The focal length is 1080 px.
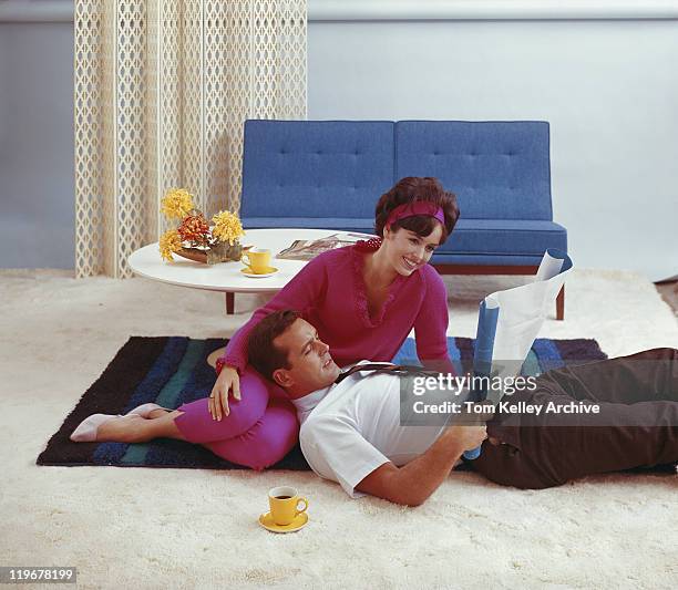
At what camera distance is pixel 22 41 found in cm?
568

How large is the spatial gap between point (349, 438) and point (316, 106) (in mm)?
3240

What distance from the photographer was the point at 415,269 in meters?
2.90

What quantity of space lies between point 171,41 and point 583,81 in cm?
207

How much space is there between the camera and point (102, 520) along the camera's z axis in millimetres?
2508

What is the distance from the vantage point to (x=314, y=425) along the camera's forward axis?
2.69 metres

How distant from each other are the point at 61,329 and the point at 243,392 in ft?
5.56

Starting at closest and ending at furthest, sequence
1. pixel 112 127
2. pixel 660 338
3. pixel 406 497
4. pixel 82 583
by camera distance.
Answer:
pixel 82 583 → pixel 406 497 → pixel 660 338 → pixel 112 127

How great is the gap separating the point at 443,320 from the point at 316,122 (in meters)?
2.44

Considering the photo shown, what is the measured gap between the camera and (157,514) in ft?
8.40

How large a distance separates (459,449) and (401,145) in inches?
114

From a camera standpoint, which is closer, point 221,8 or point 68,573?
point 68,573

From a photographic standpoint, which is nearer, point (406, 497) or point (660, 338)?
point (406, 497)

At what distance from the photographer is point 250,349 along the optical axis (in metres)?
2.86

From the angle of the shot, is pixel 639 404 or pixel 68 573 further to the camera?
pixel 639 404

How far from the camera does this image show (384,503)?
2629 millimetres

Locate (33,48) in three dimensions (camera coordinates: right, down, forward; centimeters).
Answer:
(-161, -130, 569)

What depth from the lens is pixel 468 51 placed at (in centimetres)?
548

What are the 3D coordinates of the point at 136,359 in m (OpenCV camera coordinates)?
(-0.72, 0.23, 3.82)

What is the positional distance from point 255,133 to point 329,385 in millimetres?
2543

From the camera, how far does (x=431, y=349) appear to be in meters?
3.00

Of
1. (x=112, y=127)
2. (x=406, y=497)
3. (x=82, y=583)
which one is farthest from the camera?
(x=112, y=127)

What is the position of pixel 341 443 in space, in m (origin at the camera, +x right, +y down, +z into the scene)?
(0.01, 0.37, 2.66)
